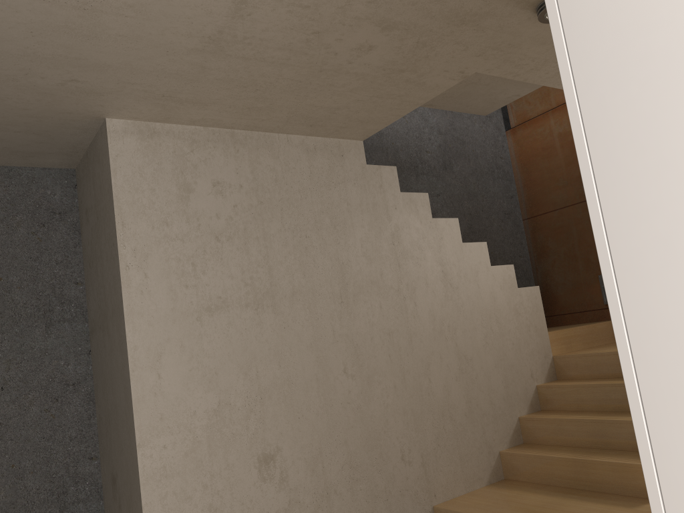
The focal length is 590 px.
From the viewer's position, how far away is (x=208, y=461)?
9.50ft

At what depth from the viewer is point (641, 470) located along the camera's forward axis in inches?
125

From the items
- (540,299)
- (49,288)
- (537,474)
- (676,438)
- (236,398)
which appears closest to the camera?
(676,438)

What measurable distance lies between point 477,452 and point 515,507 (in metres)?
0.57

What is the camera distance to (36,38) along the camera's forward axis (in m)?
2.19

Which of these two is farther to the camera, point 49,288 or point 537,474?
point 537,474

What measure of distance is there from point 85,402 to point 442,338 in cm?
221

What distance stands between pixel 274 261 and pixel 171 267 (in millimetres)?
590

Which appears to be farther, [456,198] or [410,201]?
[456,198]

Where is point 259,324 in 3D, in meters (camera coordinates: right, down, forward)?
(-0.44, 0.37, 3.19)

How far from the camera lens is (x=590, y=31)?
909 millimetres

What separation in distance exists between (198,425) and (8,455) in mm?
1096

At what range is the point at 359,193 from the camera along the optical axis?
3.76 m

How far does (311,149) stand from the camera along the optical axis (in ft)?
11.9

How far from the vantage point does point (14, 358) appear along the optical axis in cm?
322

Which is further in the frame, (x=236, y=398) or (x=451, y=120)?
(x=451, y=120)

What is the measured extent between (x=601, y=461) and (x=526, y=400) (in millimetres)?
885

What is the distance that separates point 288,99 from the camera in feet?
9.99

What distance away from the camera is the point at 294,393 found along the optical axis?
10.6 ft

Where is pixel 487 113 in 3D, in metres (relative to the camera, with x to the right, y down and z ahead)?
(1.12, -1.10, 4.58)

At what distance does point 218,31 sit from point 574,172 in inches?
159

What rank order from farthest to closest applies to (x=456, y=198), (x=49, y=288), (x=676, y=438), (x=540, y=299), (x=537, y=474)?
(x=456, y=198) → (x=540, y=299) → (x=537, y=474) → (x=49, y=288) → (x=676, y=438)

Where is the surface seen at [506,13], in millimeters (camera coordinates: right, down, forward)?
(695, -1028, 2502)
